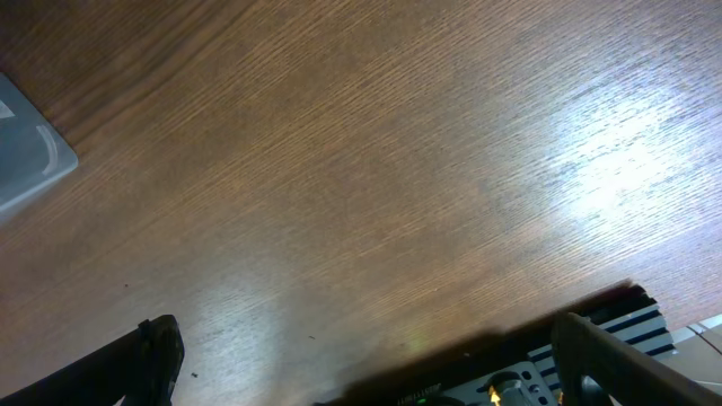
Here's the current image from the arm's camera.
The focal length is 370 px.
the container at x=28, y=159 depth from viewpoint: 0.218m
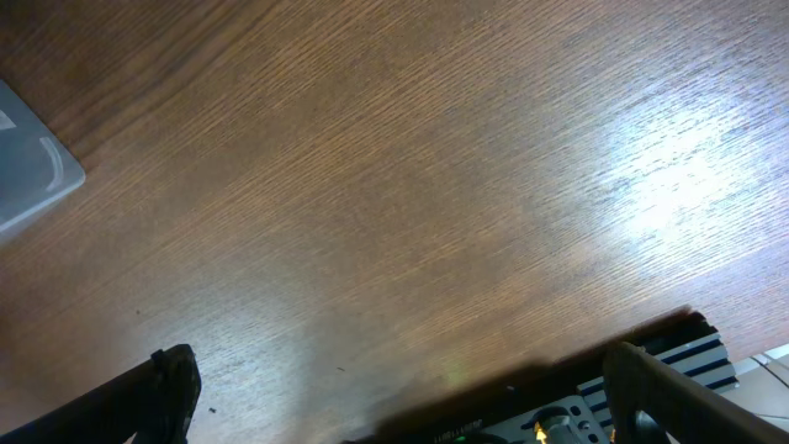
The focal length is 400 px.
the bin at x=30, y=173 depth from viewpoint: 0.217m
